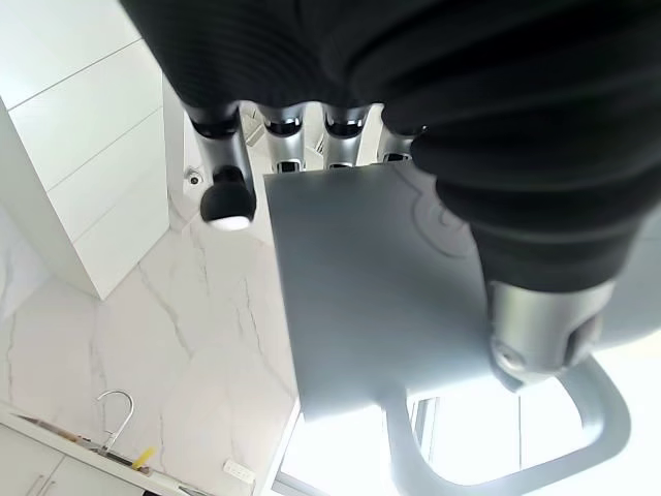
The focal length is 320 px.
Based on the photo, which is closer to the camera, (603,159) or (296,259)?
(603,159)

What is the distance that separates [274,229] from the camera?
9.7 cm

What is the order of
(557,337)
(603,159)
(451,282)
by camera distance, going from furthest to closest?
1. (451,282)
2. (557,337)
3. (603,159)

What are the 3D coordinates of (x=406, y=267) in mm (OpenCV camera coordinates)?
(21, 0, 94)

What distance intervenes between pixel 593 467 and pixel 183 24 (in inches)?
5.56

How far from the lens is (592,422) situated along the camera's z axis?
0.296 feet

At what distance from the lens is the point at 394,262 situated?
0.094m

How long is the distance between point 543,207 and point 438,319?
46 mm

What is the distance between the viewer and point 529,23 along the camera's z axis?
40mm

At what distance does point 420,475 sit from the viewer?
0.268 ft

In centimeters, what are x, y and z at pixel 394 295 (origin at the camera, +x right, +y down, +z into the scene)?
(1.7, 0.8, 9.2)

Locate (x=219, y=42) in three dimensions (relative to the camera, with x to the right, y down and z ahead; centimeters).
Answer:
(-2.3, -4.5, 6.5)

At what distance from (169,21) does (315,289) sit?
0.220 ft

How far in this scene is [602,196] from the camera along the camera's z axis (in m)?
0.050

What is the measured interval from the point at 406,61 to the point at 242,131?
0.289 feet

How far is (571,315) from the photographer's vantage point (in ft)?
0.222

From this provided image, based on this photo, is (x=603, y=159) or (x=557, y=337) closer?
(x=603, y=159)

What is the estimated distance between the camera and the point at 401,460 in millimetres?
83

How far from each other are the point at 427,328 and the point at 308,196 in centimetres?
5.4

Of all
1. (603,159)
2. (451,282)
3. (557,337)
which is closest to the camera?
(603,159)

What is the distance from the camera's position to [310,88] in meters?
0.076

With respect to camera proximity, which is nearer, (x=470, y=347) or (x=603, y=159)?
(x=603, y=159)
